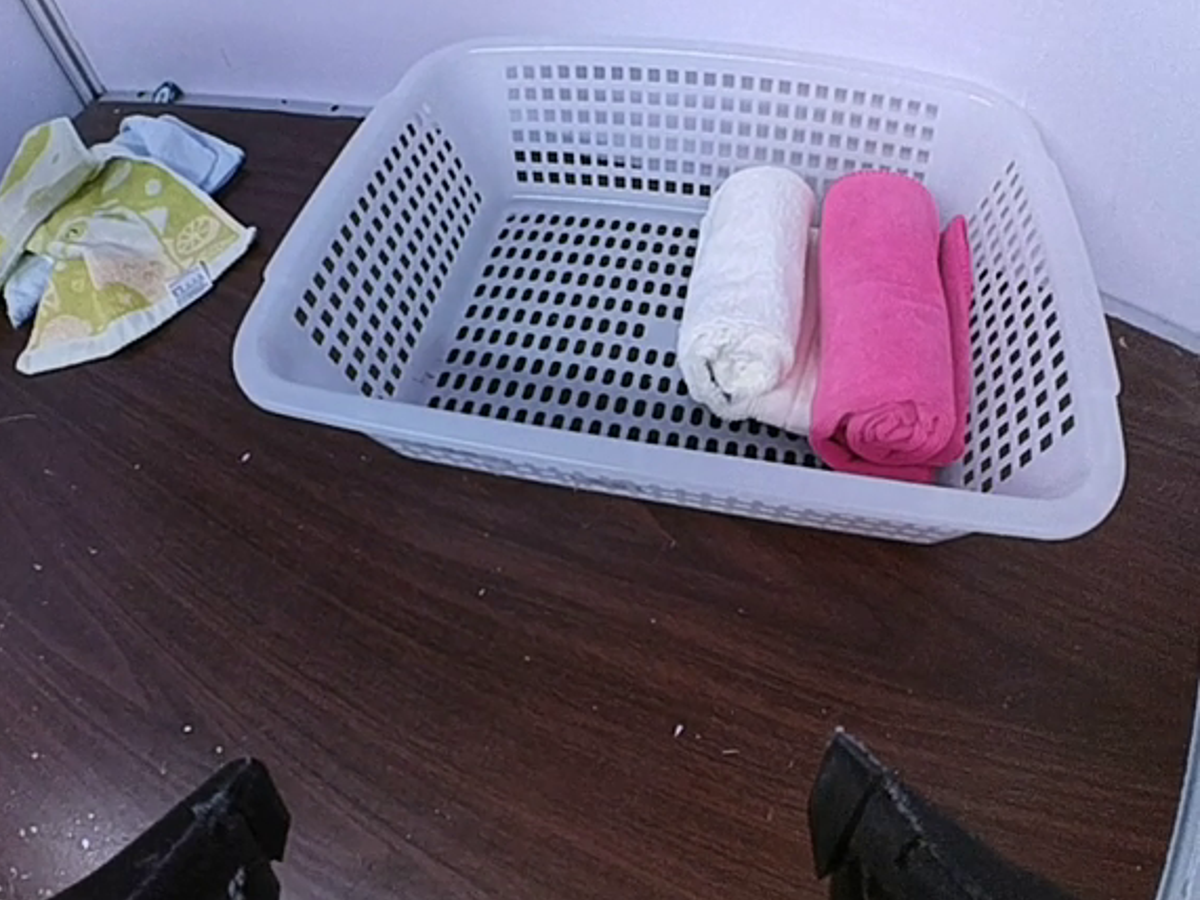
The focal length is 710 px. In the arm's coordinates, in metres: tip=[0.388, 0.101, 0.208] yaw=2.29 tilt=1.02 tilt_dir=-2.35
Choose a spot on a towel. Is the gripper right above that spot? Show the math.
Towel: at (894, 381)
Going straight down, the gripper lands at: (608, 836)
Offset right in the picture: about 0.127 m
Offset up in the picture: about 0.154 m
Picture right, in the arm's axes = (cos(yaw), sin(yaw)) = (cos(2.29), sin(2.29)) = (-0.659, 0.752)
Picture up, in the arm's axes = (-sin(yaw), cos(yaw)) = (-0.752, -0.659)
Move = offset right * picture right + offset up * picture up = 0.127 * (-0.659, 0.752) + 0.154 * (-0.752, -0.659) = (-0.200, -0.006) m
Target = tip + move = (0.388, 0.101) + (-0.200, -0.006) = (0.188, 0.095) m
Length of the move = sqrt((-0.200)^2 + (-0.006)^2) = 0.200 m
Lined up (within 0.02 m)? 0.200 >= 0.02, so no
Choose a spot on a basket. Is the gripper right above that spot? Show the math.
Basket: at (469, 303)
Going straight down, the gripper lands at: (608, 836)
Offset right in the picture: about -0.064 m
Offset up in the picture: about 0.278 m
Picture right, in the arm's axes = (cos(yaw), sin(yaw)) = (cos(2.29), sin(2.29)) = (-0.659, 0.752)
Picture up, in the arm's axes = (-sin(yaw), cos(yaw)) = (-0.752, -0.659)
Move = offset right * picture right + offset up * picture up = -0.064 * (-0.659, 0.752) + 0.278 * (-0.752, -0.659) = (-0.167, -0.231) m
Target = tip + move = (0.388, 0.101) + (-0.167, -0.231) = (0.221, -0.130) m
Length of the move = sqrt((-0.167)^2 + (-0.231)^2) = 0.285 m
Lined up (within 0.02 m)? 0.285 >= 0.02, so no
